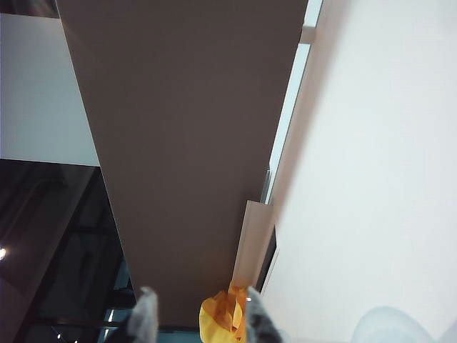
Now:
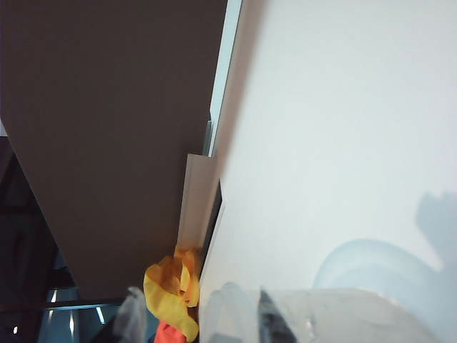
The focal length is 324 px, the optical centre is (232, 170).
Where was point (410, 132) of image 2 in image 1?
[421, 230]
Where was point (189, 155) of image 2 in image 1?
[248, 201]
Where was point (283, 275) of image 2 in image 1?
[327, 327]
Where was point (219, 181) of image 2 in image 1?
[274, 226]
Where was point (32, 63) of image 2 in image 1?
[130, 124]
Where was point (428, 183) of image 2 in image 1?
[431, 272]
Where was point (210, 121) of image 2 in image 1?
[269, 171]
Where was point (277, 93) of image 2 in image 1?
[327, 166]
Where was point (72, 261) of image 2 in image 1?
[138, 286]
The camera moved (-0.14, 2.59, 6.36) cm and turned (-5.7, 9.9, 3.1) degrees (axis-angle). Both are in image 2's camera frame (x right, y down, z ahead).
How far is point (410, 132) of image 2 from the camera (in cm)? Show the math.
Match in image 1: (421, 230)
Lens distortion: small
With the camera's turn undone = (421, 230) rotated by (5.7, -9.9, -3.1) degrees = (352, 186)
Shift in x = 352 - 410 = -58 px
Pixels from centre = 352 - 232 = 120 px
Depth = (focal length * move right - pixels from centre * move ahead) / shift = (324 * (-0.14) - 120 * 6.36) / (-58) = (-45.36 - 763.2) / (-58) = -808.56 / (-58) = 13.9 cm
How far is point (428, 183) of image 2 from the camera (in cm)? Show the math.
Match in image 1: (431, 272)
Lens distortion: small
With the camera's turn undone = (431, 272) rotated by (5.7, -9.9, -3.1) degrees = (361, 222)
Shift in x = 361 - 428 = -67 px
Pixels from centre = 361 - 232 = 129 px
Depth = (focal length * move right - pixels from centre * move ahead) / shift = (324 * (-0.14) - 129 * 6.36) / (-67) = (-45.36 - 820.44) / (-67) = -865.8 / (-67) = 12.9 cm
